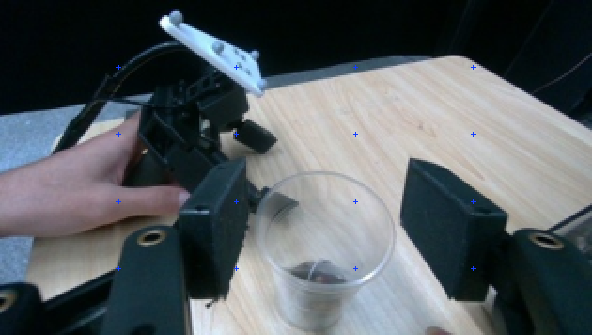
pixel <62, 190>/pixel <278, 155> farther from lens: Pixel <278, 155>
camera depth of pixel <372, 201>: 164 mm
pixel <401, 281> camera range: 230 mm
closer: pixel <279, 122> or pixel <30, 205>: Pixel <30, 205>
